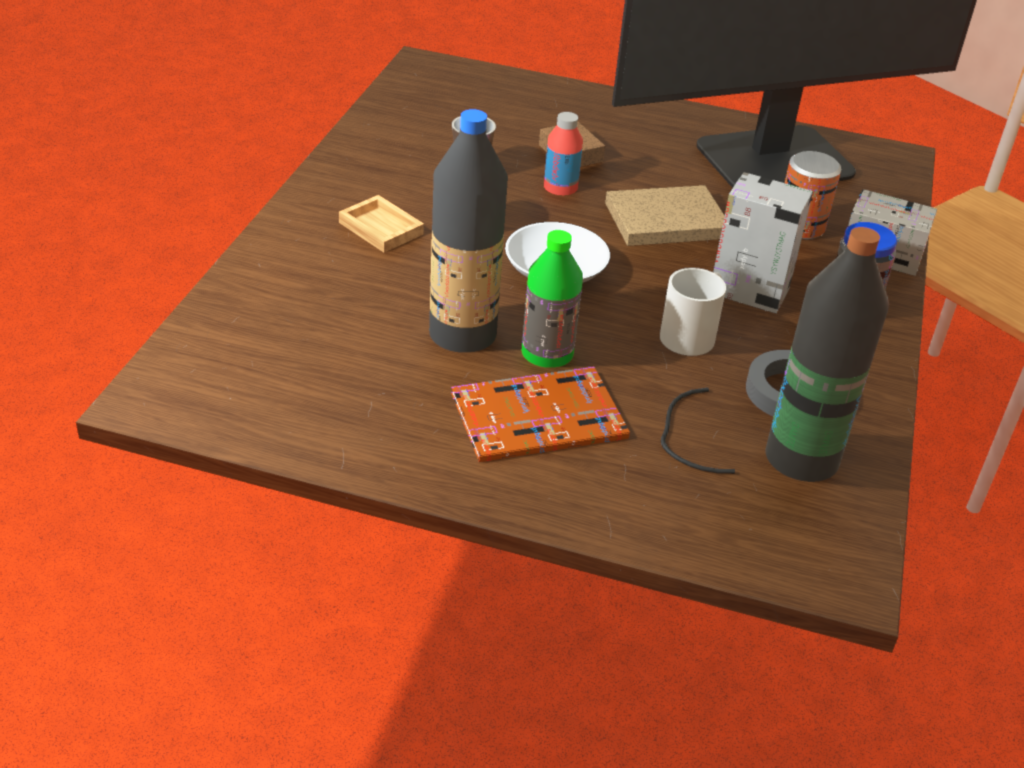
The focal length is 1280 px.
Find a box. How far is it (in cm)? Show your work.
Pixel: (761, 240)
Endpoints: (744, 303), (774, 181)
Size in the image = sqrt((774 - 744)^2 + (303 - 181)^2) = 126 px
Actual size ≈ 17.0 cm
Depth = focal length * actual size / size in the image = 1280 * 17.0 / 126 = 172.7 cm
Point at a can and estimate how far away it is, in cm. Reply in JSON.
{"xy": [818, 180], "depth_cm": 182.2}
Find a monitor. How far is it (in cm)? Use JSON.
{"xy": [778, 62], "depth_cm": 194.4}
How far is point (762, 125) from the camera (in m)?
2.03
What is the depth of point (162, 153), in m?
3.61
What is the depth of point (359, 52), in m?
4.18
